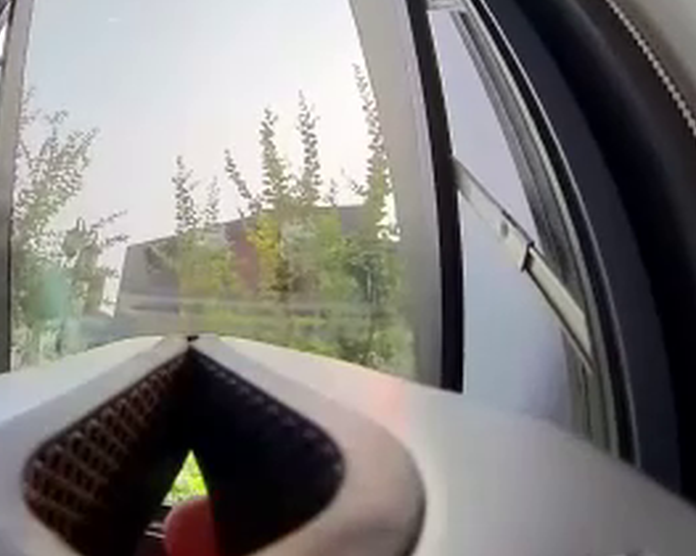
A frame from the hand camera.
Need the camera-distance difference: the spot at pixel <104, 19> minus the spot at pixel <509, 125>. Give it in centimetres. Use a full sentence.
With the spot at pixel <509, 125> set to zero depth, the spot at pixel <104, 19> sits at 7.3cm.
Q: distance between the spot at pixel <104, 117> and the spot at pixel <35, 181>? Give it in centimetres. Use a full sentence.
From the spot at pixel <104, 117> to the spot at pixel <35, 181> it is 15.8cm.
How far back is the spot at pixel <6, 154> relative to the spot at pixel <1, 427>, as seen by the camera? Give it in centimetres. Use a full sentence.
The depth gap between the spot at pixel <1, 427> and the farther spot at pixel <6, 154> is 40.1cm.
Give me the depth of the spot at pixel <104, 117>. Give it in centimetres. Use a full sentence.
Seen from the camera, the spot at pixel <104, 117> lies at a depth of 48.9cm.
